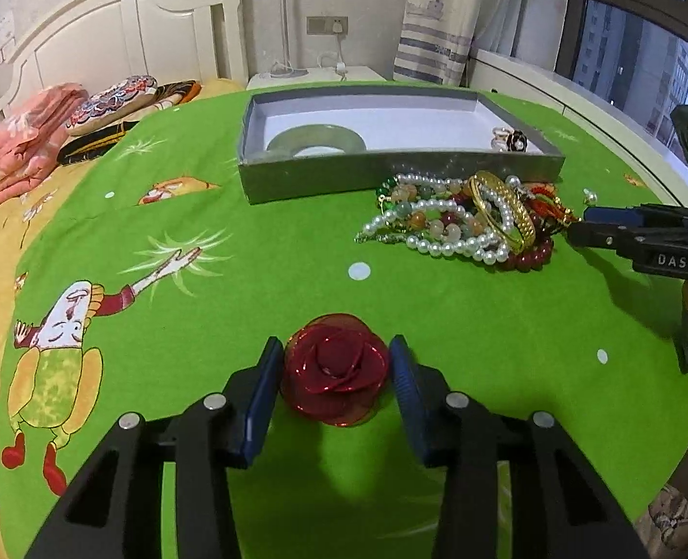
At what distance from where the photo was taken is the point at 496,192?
0.191 m

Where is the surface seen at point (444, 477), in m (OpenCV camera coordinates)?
(0.042, 0.081, 0.099)

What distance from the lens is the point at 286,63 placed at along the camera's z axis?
0.985m

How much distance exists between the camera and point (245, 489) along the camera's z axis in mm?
94

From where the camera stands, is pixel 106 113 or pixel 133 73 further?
pixel 133 73

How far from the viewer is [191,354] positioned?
13.0cm

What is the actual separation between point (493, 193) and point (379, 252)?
0.325 ft

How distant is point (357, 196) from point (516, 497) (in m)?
0.193

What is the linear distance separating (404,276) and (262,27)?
1307 mm

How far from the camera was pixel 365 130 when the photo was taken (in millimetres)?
272

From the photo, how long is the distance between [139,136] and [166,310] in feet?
1.009

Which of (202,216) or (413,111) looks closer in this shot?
(202,216)

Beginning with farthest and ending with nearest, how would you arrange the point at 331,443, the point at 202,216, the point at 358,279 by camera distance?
the point at 202,216 → the point at 358,279 → the point at 331,443

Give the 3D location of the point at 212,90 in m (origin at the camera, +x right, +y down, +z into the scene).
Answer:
(-0.491, -0.710, 0.884)

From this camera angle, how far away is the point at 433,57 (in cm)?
80.7

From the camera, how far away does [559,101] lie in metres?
0.440

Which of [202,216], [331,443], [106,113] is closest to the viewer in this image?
[331,443]

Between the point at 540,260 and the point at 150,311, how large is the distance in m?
0.239

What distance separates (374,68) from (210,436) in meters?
1.453

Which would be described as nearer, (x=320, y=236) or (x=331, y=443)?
(x=331, y=443)

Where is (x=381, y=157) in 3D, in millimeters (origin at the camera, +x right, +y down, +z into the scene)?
(25, -81, 188)

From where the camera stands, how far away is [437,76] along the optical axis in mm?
852

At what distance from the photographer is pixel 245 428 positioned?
0.223ft
